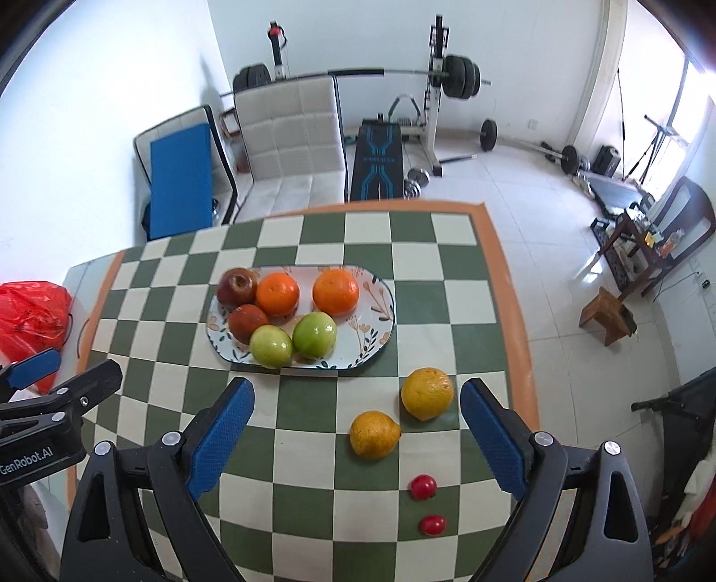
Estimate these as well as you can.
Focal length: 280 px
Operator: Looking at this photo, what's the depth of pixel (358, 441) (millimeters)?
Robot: Approximately 279 millimeters
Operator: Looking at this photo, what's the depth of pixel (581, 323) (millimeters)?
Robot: Approximately 1110 millimeters
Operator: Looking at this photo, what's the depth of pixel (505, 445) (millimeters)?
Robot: Approximately 68 millimeters
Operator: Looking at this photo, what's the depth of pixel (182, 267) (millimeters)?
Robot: Approximately 477 millimeters
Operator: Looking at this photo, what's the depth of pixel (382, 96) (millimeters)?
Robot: Approximately 1649 millimeters
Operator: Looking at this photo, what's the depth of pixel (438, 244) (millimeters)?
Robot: Approximately 464 millimeters
